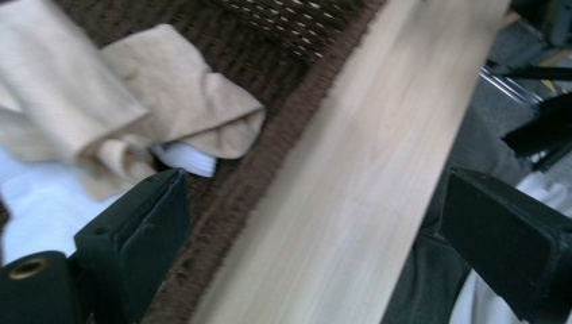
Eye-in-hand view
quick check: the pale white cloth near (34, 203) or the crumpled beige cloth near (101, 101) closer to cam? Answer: The crumpled beige cloth
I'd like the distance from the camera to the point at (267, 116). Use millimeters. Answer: 245 mm
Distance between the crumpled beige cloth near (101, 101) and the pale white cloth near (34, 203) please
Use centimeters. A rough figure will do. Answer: 9 cm
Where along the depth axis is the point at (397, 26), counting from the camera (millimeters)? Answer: 312 mm
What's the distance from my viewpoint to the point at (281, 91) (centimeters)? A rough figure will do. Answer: 25 cm
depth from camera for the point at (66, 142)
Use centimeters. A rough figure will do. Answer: 14 cm
